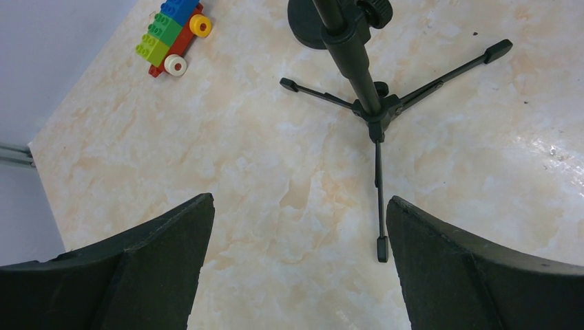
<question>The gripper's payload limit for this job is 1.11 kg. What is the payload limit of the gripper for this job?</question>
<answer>The payload limit is 1.11 kg.</answer>
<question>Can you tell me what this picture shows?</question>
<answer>A black tripod stand and a colorful toy block vehicle sit on a cream marbled surface, with two dark gripper fingers at the bottom.</answer>
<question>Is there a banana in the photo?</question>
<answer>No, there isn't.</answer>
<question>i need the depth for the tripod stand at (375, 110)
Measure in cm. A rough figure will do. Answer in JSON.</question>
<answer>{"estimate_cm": 24}</answer>
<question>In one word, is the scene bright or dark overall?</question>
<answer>Bright</answer>
